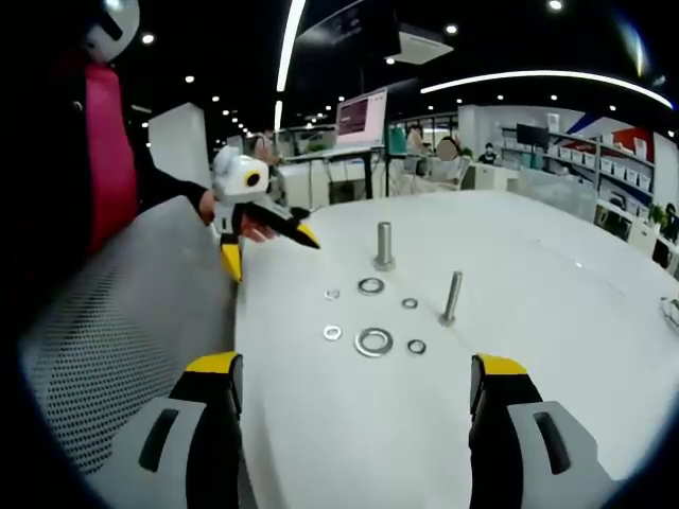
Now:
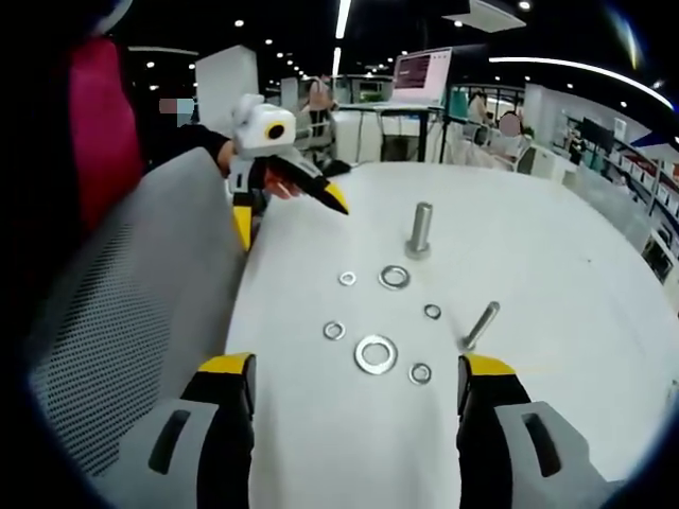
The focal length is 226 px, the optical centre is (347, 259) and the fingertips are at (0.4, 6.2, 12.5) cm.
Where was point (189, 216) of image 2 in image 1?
[181, 254]
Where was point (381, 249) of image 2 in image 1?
[354, 268]
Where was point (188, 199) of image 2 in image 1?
[179, 239]
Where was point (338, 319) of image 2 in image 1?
[333, 324]
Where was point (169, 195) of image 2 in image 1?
[163, 234]
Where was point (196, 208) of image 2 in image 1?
[185, 249]
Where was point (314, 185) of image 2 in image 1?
[287, 226]
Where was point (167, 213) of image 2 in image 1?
[163, 249]
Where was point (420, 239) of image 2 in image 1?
[386, 252]
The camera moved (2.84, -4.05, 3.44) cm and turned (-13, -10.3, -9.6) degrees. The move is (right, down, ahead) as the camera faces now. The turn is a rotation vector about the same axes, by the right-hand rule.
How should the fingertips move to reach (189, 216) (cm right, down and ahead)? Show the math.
Match in image 1: (181, 254)
Lens distortion: noticeable, but triangulation still works here
Without the rotation = (181, 254) rotated by (13, 10.3, 9.6) degrees = (238, 182)
Parallax in x = 238 - 189 = 49 px
Pixels from centre = 238 - 347 = -109 px
Depth = (focal length * move right - pixels from centre * move ahead) / parallax = (226 * 2.84 - (-109) * 3.44) / 49 = (641.84 - (-374.96)) / 49 = 1016.8 / 49 = 20.8 cm
Right of the camera ≈ -17.9 cm
Down from the camera ≈ -4.9 cm
From the fingertips = (right, down, depth) - fingertips = (-17.9, -4.9, 20.8) - (0.4, 6.2, 12.5) = (-18.3, -11.1, 8.3) cm
Between the fingers? no
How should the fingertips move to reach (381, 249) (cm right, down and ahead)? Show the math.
Match in image 1: (354, 268)
Lens distortion: small
Without the rotation = (354, 268) rotated by (13, 10.3, 9.6) degrees = (399, 221)
Parallax in y = 221 - 249 = -28 px
Pixels from centre = 221 - 259 = -38 px
Depth = (focal length * move down - pixels from centre * move ahead) / parallax = (226 * (-4.05) - (-38) * 3.44) / (-28) = (-915.3 - (-130.72)) / (-28) = -784.58 / (-28) = 28.0 cm
Right of the camera = (x - centre x) * depth / focal length = (381 - 347) * 28.0 / 226 = 4.2 cm
Down from the camera = (y - centre y) * depth / focal length = (249 - 259) * 28.0 / 226 = -1.2 cm
From the fingertips = (right, down, depth) - fingertips = (4.2, -1.2, 28.0) - (0.4, 6.2, 12.5) = (3.8, -7.4, 15.5) cm
Between the fingers? no
